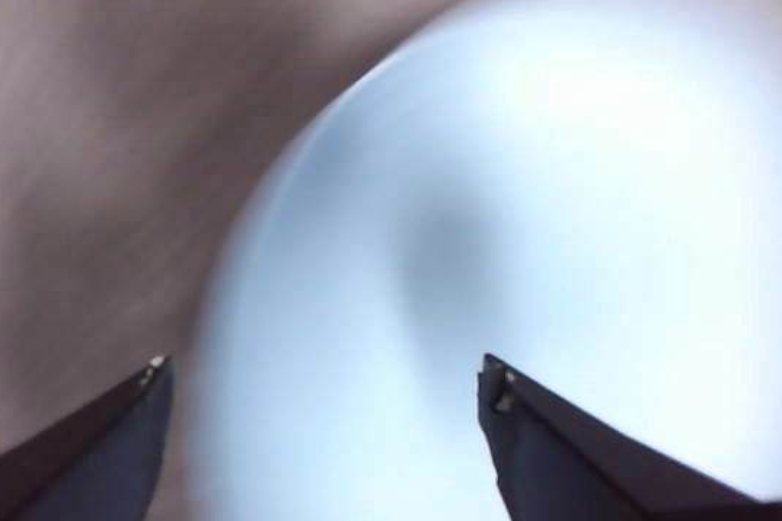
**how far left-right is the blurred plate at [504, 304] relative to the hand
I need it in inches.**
Looks like 2.2 in right.

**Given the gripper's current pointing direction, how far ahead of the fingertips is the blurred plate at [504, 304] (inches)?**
About 2.9 in.

